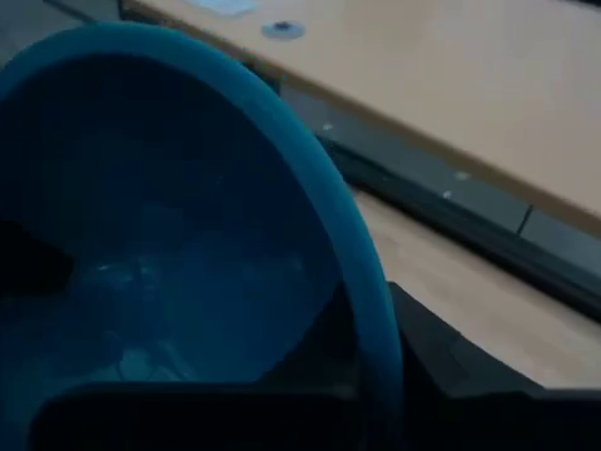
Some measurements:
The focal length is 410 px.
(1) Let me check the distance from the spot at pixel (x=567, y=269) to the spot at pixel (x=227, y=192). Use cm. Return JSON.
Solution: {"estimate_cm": 37.9}
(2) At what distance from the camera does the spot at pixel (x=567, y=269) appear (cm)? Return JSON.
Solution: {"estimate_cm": 37.6}
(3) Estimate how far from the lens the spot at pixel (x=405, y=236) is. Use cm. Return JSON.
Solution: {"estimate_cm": 41.8}
